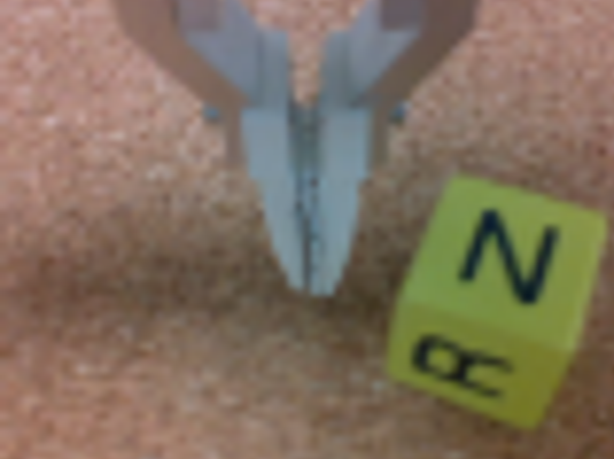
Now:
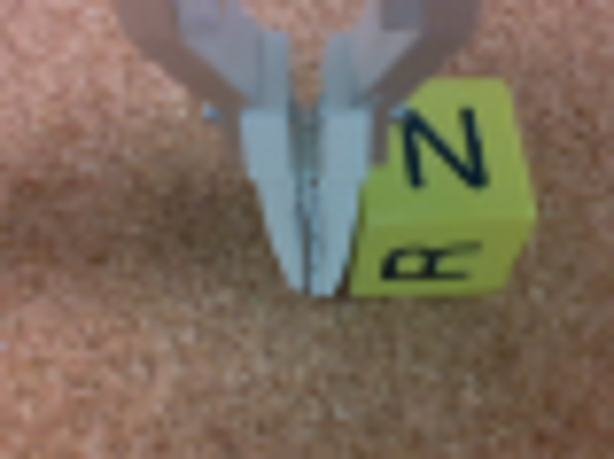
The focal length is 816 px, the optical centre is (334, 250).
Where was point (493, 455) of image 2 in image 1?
out of view
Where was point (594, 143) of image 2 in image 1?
out of view
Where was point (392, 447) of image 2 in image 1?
out of view
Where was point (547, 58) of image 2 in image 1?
out of view
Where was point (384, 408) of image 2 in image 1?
out of view
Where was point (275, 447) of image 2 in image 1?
out of view
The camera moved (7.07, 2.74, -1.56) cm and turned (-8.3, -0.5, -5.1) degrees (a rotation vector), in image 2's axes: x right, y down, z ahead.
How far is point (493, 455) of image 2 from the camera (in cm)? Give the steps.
Same point in image 1: out of view, so can't triangulate
Estimated depth ≈ 17.1 cm
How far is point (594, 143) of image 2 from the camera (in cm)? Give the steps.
Same point in image 1: out of view, so can't triangulate
Estimated depth ≈ 21.1 cm
